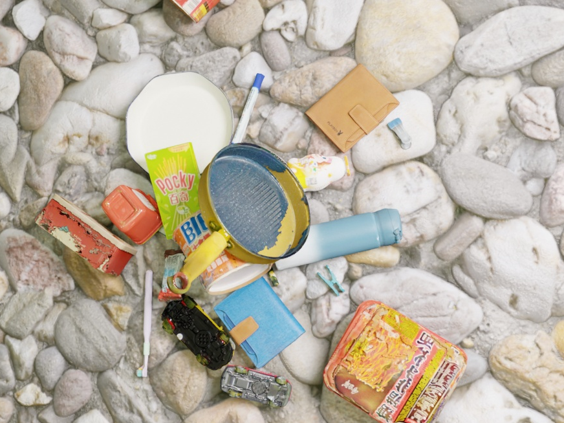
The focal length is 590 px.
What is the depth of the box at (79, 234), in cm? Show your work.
Edge pixels: (43, 207), (125, 266)
True span across the view ≈ 18.1 cm
Span in the image = √((125 - 43)² + (266 - 207)²) = 101 px
Depth = focal length · true span / span in the image = 590 · 18.1 / 101 = 105.7 cm
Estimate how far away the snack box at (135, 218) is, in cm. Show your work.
Edge pixels: (112, 190), (154, 234)
True span across the view ≈ 10.7 cm
Span in the image = √((154 - 112)² + (234 - 190)²) = 61 px
Depth = focal length · true span / span in the image = 590 · 10.7 / 61 = 103.5 cm
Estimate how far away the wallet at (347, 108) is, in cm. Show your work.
Edge pixels: (325, 135), (382, 84)
True span across the view ≈ 13.4 cm
Span in the image = √((382 - 325)² + (135 - 84)²) = 76 px
Depth = focal length · true span / span in the image = 590 · 13.4 / 76 = 104.0 cm
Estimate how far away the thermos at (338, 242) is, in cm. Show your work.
Edge pixels: (275, 262), (402, 234)
True span across the view ≈ 21.8 cm
Span in the image = √((402 - 275)² + (262 - 234)²) = 130 px
Depth = focal length · true span / span in the image = 590 · 21.8 / 130 = 98.9 cm
